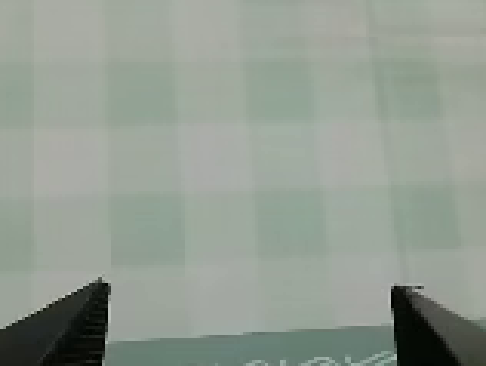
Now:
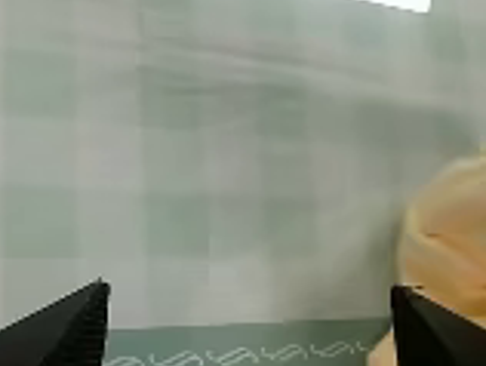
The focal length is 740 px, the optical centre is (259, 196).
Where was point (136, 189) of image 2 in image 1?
[381, 183]
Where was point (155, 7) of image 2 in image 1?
out of view
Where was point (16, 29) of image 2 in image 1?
[253, 41]
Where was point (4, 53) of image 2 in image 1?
[244, 66]
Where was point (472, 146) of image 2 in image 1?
out of view
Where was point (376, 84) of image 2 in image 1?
out of view
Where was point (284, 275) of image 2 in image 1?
out of view
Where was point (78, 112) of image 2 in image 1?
[317, 113]
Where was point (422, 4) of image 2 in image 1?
out of view
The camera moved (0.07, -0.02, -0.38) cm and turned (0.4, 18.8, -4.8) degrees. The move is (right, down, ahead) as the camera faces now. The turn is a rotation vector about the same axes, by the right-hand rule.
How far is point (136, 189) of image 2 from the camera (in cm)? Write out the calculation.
In image 1: (381, 183)
Lens distortion: small
Without the rotation = (381, 183) rotated by (-0.4, -18.8, 4.8) degrees = (137, 188)
Parallax in x = 137 − 136 = 1 px, too small to triangulate
Depth by eye ≈ 42.8 cm
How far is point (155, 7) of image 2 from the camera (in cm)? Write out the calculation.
In image 1: out of view, so can't triangulate
Depth by eye ≈ 46.7 cm
